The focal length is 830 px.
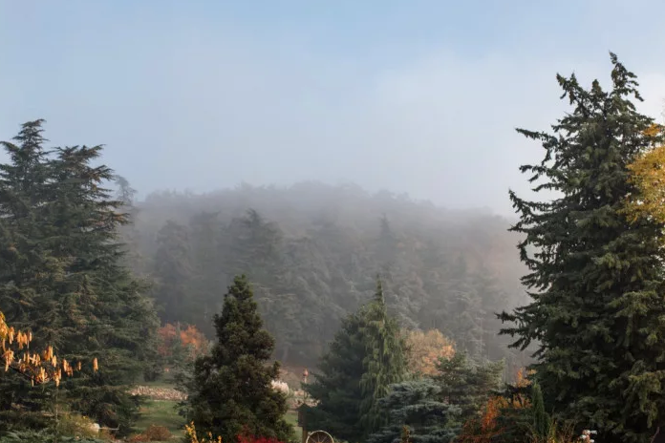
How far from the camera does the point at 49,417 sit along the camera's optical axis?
30.6 metres

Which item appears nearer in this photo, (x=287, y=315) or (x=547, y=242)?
(x=547, y=242)

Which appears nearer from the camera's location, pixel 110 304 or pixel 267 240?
pixel 110 304

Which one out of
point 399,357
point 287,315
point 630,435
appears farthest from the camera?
point 287,315

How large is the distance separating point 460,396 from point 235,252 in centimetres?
4658

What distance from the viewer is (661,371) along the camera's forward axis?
77.1 feet

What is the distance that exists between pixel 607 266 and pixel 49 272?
25.9 meters

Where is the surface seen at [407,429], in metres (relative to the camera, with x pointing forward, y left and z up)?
(18.35, -1.66, -4.62)

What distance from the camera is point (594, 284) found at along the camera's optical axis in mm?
25985

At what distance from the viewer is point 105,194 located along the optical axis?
44174 millimetres

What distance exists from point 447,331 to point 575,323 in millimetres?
53525

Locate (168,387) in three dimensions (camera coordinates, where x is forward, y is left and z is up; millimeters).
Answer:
(51401, 10290, -10407)

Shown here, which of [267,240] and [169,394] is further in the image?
[267,240]

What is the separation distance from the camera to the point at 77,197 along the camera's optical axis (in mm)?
43249

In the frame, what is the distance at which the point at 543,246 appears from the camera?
2708 cm

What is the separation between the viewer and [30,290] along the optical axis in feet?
124

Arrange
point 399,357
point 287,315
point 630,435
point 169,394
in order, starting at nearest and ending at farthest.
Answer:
point 630,435, point 399,357, point 169,394, point 287,315

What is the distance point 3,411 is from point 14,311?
20.7 feet

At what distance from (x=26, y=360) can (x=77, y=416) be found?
76.8ft

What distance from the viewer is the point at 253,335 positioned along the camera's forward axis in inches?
950

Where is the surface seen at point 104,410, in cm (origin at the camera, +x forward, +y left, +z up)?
(3629, 1013, -839)

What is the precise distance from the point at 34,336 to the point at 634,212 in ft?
84.8

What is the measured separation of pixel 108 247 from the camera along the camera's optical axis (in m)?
42.7
